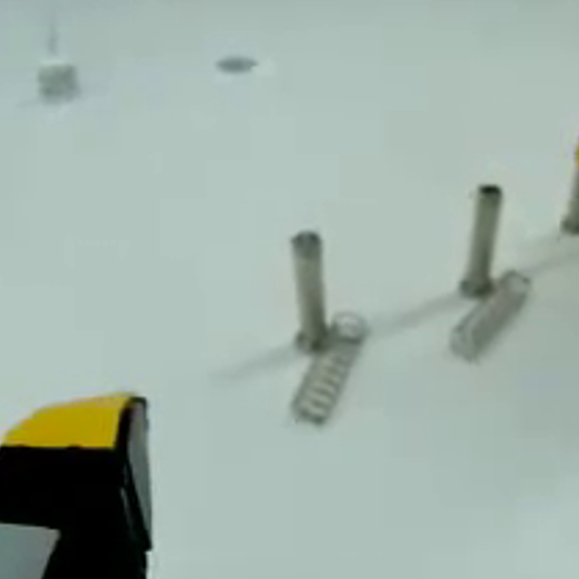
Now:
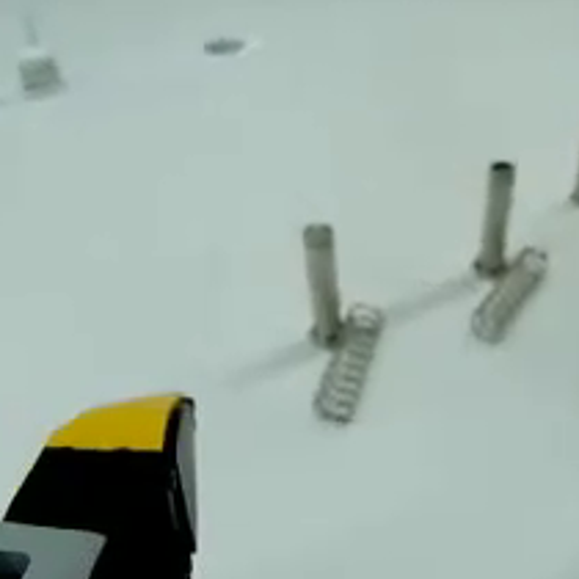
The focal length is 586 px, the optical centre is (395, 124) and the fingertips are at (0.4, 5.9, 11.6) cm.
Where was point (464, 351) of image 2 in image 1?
[443, 365]
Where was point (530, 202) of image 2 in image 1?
[518, 226]
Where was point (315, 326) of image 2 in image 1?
[301, 332]
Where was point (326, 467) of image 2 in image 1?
[301, 469]
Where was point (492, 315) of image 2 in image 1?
[472, 333]
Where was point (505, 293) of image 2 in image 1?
[487, 312]
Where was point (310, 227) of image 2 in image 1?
[300, 235]
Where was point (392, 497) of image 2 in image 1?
[361, 499]
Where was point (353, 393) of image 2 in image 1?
[331, 397]
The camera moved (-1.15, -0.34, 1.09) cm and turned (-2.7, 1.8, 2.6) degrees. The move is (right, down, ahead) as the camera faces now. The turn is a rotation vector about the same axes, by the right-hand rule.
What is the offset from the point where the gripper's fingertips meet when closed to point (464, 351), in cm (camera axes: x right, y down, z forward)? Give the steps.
In image 1: (443, 365)
Lens distortion: noticeable, but triangulation still works here
With the camera's turn undone = (443, 365) rotated by (2.7, -1.8, -2.6) degrees = (434, 331)
Shift in x = 434 - 464 = -30 px
Pixels from centre = 434 - 395 = 39 px
Depth = (focal length · move right - pixels from centre · move ahead) / shift = (586 · (-1.15) - 39 · 1.09) / (-30) = (-673.9 - 42.51) / (-30) = -716.41 / (-30) = 23.9 cm
Right of the camera ≈ 3.0 cm
Down from the camera ≈ 9.8 cm
From the fingertips = (right, down, depth) - fingertips = (3.0, 9.8, 23.9) - (0.4, 5.9, 11.6) = (2.6, 3.9, 12.3) cm
Is that point where the fingertips would close? no
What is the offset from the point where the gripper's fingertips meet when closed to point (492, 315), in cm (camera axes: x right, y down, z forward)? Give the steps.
In image 1: (472, 333)
Lens distortion: small
With the camera's turn undone = (472, 333) rotated by (2.7, -1.8, -2.6) degrees = (461, 298)
Shift in x = 461 - 492 = -31 px
Pixels from centre = 461 - 395 = 66 px
Depth = (focal length · move right - pixels from centre · move ahead) / shift = (586 · (-1.15) - 66 · 1.09) / (-31) = (-673.9 - 71.94) / (-31) = -745.84 / (-31) = 24.1 cm
Right of the camera ≈ 4.1 cm
Down from the camera ≈ 8.3 cm
From the fingertips = (right, down, depth) - fingertips = (4.1, 8.3, 24.1) - (0.4, 5.9, 11.6) = (3.7, 2.4, 12.5) cm
Is that point where the fingertips would close? no
